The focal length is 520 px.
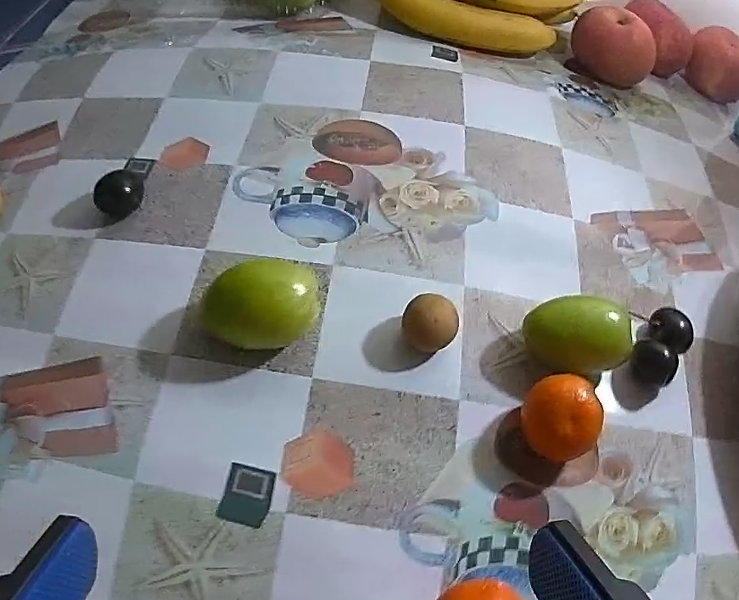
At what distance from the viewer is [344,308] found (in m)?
0.247

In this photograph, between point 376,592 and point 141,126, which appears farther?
point 141,126

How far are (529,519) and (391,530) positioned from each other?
6.1 centimetres

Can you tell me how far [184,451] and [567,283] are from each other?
0.687 ft

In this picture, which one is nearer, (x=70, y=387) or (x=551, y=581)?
(x=551, y=581)

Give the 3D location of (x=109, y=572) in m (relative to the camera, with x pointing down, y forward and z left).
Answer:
(0.109, 0.171, 0.104)

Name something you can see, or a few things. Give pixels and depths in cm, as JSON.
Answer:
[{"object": "desk", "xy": [340, 578], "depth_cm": 18.2}]

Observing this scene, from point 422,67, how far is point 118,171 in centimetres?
22.3

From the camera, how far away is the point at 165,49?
35.2 cm

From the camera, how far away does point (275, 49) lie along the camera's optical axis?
0.355 metres

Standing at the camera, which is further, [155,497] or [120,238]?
[120,238]

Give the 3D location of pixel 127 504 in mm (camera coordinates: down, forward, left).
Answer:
(83, 187, 100)

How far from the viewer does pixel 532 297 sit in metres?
0.261

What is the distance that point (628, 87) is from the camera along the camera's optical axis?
1.270 ft

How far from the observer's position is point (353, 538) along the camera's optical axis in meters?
0.191

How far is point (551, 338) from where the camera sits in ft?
0.729

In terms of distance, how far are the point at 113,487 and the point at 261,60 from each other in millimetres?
300

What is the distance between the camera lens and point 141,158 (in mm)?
292
